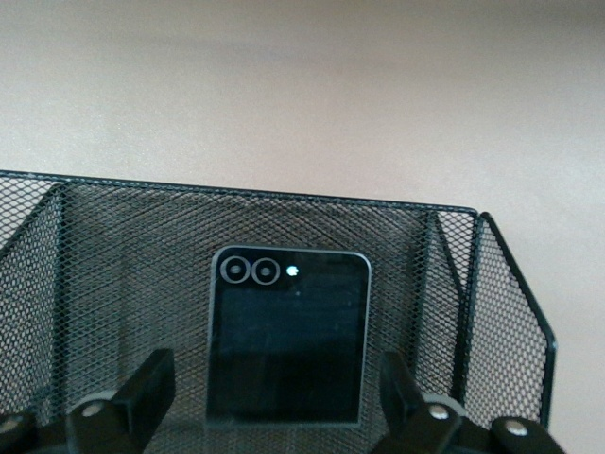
In this image, is the small black phone narrower than 2.9 centimeters? (Y/N) -> N
How far off is the small black phone from whoever took this picture in cm? Number only. -> 16.6
